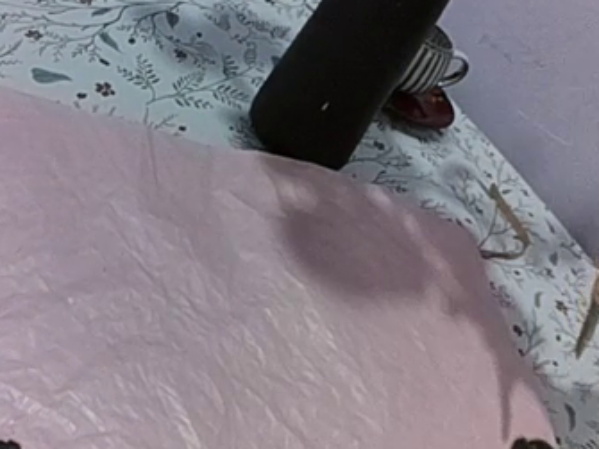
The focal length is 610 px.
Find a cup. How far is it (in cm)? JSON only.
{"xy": [433, 67], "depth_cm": 65.1}
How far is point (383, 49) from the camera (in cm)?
44.0
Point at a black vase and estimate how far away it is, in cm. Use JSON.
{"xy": [329, 84], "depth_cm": 45.8}
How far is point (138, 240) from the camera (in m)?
0.37
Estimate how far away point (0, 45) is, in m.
0.44
